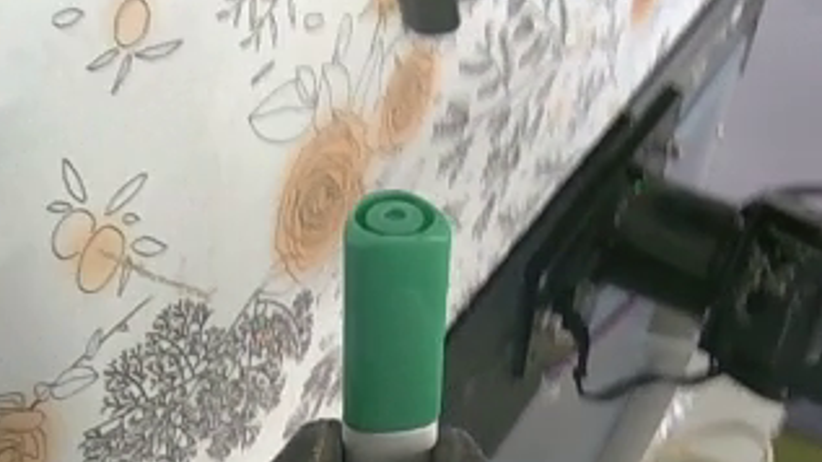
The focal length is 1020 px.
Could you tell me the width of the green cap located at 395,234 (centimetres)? My estimate is 1.2 centimetres.
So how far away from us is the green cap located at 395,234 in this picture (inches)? Estimated at 4.6 inches.
